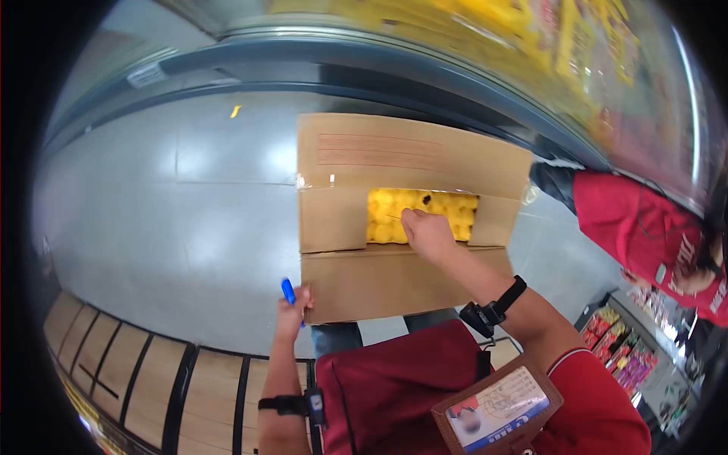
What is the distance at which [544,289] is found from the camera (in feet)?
5.12

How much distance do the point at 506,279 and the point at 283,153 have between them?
78.5 cm

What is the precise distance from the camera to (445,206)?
0.62m

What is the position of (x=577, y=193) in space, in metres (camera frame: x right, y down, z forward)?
(0.569, -0.133, 0.521)

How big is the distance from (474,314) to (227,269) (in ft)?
3.38

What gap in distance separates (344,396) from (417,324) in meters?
0.27

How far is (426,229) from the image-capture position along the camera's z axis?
0.38 m

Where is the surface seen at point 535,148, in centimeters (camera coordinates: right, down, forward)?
(51.2, -30.9, 65.2)

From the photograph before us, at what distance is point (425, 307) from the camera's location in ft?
1.67

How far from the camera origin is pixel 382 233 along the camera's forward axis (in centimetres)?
58.1

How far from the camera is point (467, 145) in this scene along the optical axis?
478 millimetres

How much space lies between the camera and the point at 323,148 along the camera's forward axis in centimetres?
43.6

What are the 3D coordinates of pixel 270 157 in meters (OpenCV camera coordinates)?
(-0.428, -0.291, 0.736)

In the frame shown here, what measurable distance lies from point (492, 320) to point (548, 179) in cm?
65.5

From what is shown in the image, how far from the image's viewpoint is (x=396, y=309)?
1.644 feet

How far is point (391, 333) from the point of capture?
1.39 m

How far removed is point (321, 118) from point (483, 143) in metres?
0.37

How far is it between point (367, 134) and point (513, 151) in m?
0.36
